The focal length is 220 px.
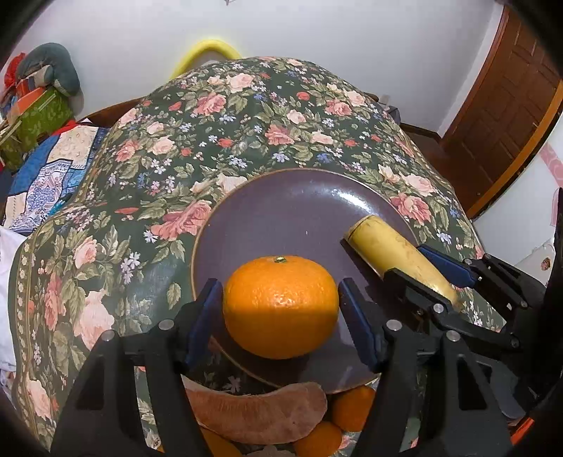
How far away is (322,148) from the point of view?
0.984 ft

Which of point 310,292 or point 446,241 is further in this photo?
point 446,241

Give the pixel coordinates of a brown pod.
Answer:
[260, 415]

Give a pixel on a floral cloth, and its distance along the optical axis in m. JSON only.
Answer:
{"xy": [210, 141], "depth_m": 0.290}

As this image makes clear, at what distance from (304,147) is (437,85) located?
6.210 ft

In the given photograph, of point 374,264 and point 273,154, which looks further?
point 273,154

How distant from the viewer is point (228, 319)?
0.347ft

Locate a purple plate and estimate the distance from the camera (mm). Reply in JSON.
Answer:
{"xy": [281, 211], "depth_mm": 192}

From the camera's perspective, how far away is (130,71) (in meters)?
0.766

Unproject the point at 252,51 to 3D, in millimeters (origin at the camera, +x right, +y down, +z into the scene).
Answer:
(-169, -990, 917)

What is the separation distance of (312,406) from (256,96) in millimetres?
414

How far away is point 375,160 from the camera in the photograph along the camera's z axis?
0.952 feet

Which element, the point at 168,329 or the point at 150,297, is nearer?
the point at 168,329

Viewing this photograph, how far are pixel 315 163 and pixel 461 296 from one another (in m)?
0.254

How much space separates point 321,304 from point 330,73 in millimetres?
553

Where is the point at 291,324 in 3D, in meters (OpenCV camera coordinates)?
(0.004, 0.046, 0.095)

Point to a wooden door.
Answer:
(503, 116)

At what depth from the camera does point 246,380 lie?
11.9cm

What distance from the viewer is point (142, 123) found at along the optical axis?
31.7 cm

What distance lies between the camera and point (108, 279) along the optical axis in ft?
0.430

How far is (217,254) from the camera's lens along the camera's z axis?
6.26 inches

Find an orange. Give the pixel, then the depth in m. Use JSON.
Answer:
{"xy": [280, 306], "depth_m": 0.097}
